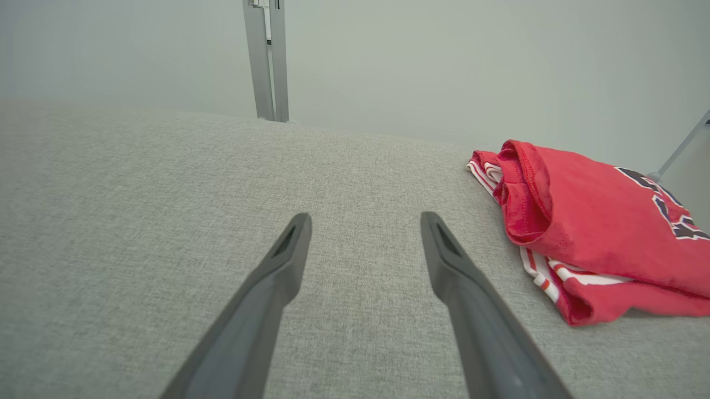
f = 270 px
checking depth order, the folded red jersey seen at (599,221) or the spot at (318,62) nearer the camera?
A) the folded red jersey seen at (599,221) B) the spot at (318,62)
A
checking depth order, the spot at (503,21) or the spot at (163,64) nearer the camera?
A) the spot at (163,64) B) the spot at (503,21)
B
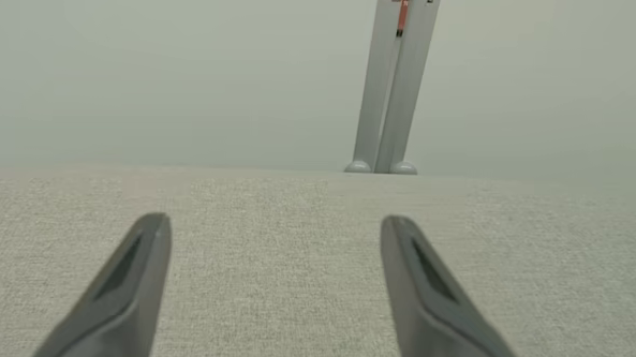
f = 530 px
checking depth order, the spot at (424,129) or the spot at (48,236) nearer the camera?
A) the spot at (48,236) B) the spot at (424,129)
A
